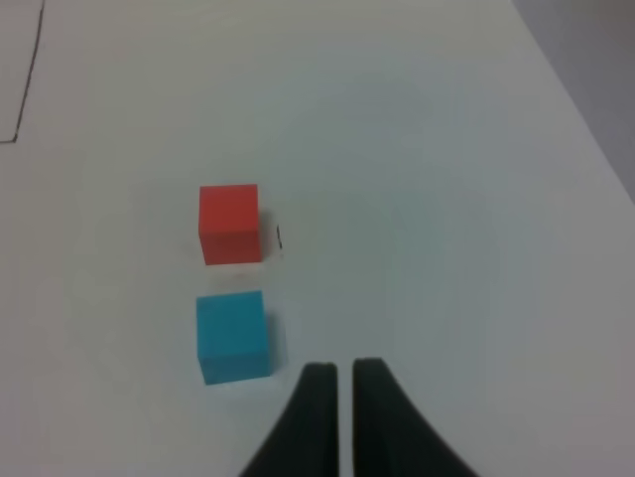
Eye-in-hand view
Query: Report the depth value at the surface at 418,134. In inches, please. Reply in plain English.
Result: The distance from the camera to the surface at 418,134 is 19.8 inches.
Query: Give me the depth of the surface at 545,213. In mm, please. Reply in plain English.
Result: The distance between the lens and the surface at 545,213 is 449 millimeters.
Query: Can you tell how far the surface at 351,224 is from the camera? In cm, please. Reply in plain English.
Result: The surface at 351,224 sits 44.3 centimeters from the camera.
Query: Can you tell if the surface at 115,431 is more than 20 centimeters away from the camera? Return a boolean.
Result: True
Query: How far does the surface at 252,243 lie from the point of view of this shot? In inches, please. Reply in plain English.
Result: The surface at 252,243 lies at roughly 15.8 inches from the camera.
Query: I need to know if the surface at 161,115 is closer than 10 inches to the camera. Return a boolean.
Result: False
